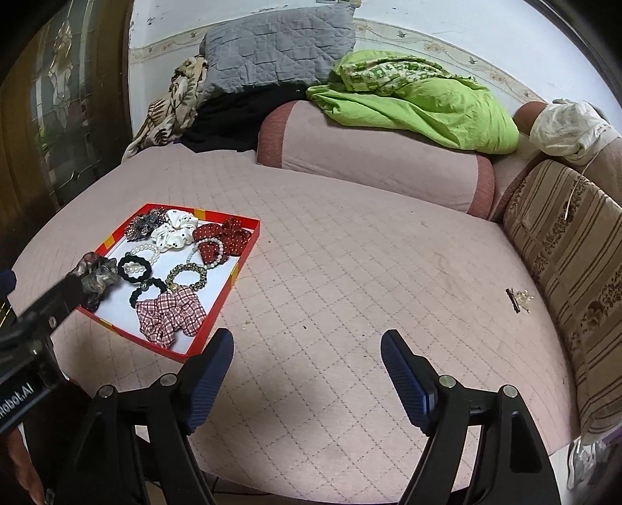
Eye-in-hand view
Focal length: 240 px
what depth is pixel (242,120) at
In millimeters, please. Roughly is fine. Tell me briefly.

About 664 millimeters.

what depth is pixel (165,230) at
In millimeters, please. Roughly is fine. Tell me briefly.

About 348 millimeters.

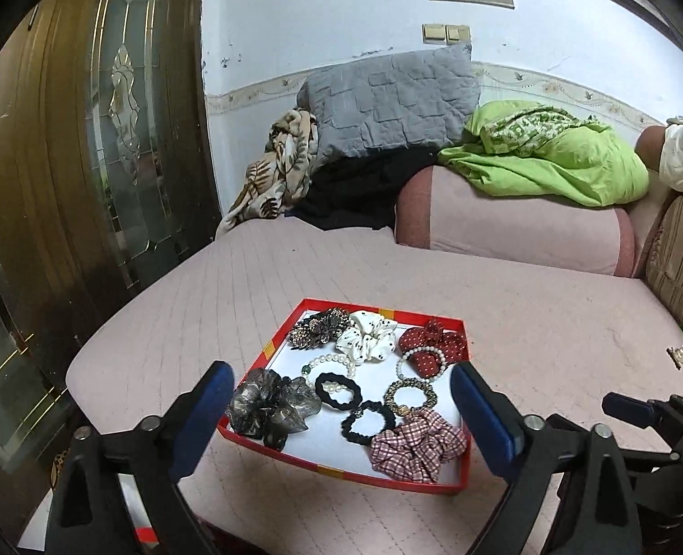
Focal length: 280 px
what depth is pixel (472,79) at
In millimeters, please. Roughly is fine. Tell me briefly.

About 624 millimeters.

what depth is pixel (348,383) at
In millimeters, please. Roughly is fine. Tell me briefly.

About 312 millimeters.

